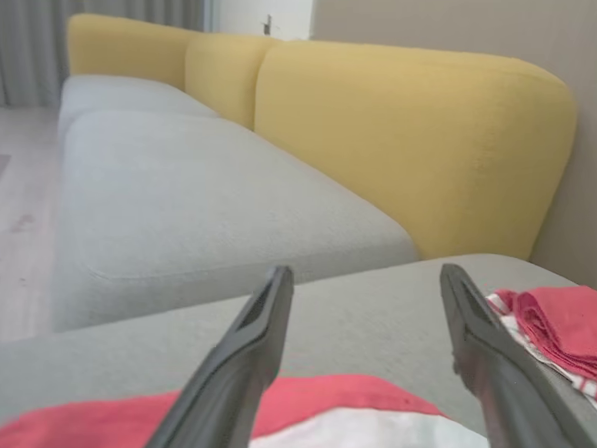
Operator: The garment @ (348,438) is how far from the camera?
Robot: 159 mm.
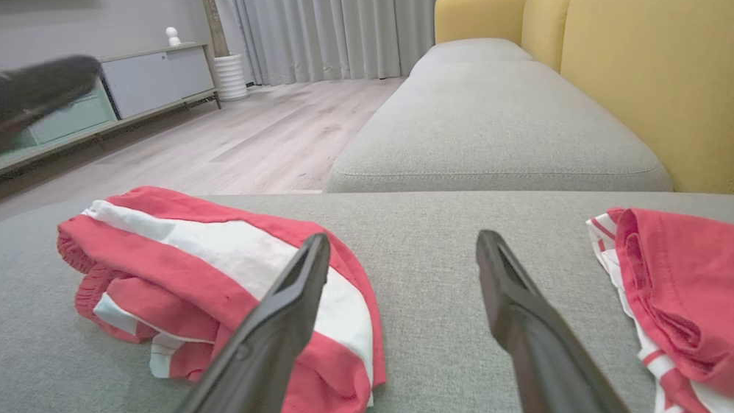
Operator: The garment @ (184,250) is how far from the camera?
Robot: 216 mm.
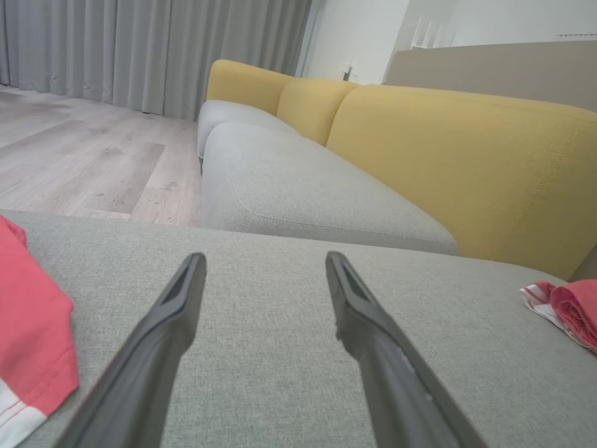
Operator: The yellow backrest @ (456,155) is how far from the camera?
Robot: 865 mm.
